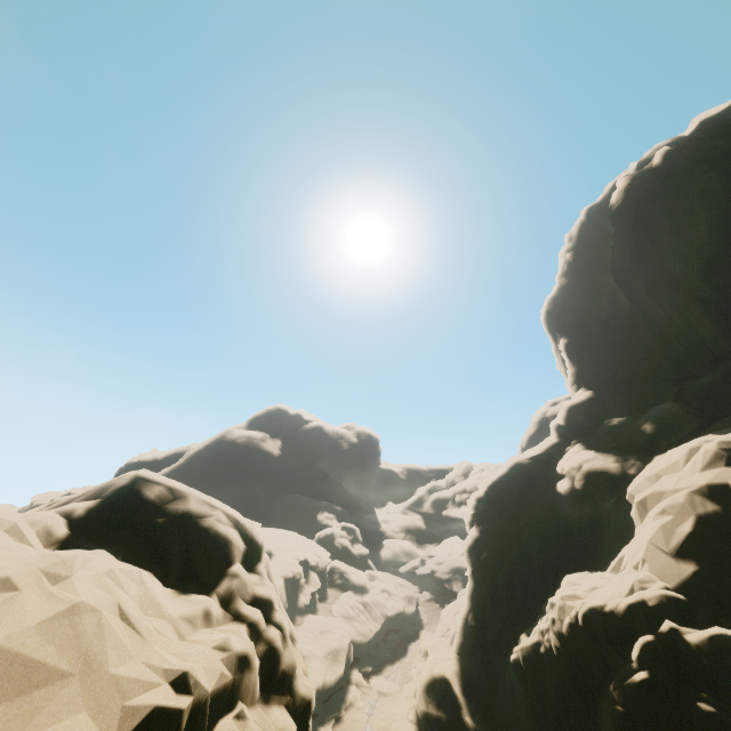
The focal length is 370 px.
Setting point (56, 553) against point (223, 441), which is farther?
point (223, 441)

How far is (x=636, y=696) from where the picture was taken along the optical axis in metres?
13.2

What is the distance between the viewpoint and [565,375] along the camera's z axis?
3659 cm

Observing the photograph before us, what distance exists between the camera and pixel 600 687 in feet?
52.9

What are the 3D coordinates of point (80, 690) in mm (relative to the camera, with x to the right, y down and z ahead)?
(-2683, 3060, 3441)

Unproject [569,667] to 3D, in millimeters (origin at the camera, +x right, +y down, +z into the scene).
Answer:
(9396, 13922, 16844)

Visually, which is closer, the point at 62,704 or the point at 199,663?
the point at 62,704

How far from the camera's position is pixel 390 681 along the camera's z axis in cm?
3462

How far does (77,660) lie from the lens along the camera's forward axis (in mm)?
3586

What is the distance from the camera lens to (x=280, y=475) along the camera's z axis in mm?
75312

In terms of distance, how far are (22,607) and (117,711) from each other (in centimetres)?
137

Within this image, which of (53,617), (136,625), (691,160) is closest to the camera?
(53,617)

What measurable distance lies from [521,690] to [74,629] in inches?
1010

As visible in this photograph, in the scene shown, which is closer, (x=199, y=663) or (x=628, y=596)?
(x=199, y=663)

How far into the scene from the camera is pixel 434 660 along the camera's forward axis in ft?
88.2

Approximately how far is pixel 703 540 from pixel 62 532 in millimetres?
21049

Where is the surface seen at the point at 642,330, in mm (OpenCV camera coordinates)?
(21858, -2749, 28844)

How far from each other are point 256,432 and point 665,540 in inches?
2866

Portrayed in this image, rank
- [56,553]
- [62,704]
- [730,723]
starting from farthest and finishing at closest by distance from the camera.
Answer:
1. [730,723]
2. [56,553]
3. [62,704]

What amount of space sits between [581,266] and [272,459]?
2518 inches

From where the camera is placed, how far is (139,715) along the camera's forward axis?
3617 millimetres

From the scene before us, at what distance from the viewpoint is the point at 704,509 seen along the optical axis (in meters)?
15.3

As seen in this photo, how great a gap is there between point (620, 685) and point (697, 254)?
27036 millimetres
